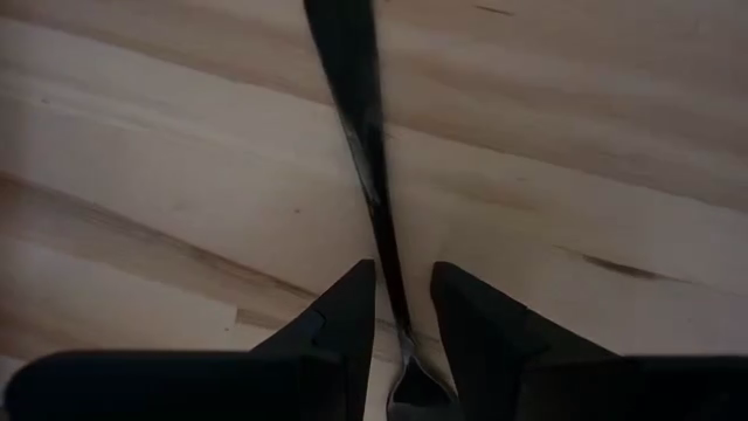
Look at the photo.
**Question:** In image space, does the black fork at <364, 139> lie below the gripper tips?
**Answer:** no

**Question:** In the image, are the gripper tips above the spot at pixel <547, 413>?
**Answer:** yes

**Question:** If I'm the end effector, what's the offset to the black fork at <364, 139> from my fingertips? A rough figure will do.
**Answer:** 13 millimetres left, 39 millimetres up, 5 millimetres forward

